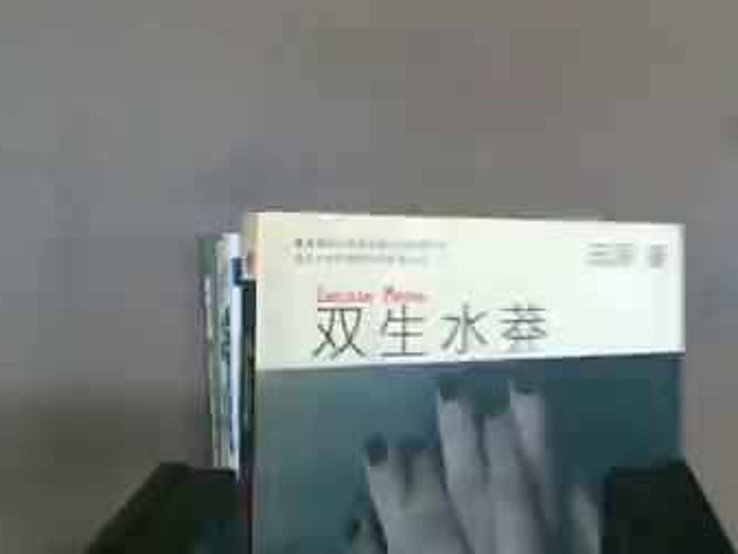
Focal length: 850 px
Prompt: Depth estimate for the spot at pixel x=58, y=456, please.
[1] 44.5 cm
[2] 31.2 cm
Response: [2] 31.2 cm

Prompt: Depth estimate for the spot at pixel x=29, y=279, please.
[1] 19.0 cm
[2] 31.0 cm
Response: [2] 31.0 cm

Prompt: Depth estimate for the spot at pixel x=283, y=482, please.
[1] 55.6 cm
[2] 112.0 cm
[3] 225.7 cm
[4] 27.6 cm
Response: [4] 27.6 cm

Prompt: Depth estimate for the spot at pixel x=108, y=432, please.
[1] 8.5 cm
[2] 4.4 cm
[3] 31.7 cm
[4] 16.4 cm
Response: [3] 31.7 cm

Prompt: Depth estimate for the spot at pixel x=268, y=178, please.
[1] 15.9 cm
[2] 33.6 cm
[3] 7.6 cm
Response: [2] 33.6 cm

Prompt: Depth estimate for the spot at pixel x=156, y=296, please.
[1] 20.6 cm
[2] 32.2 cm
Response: [2] 32.2 cm

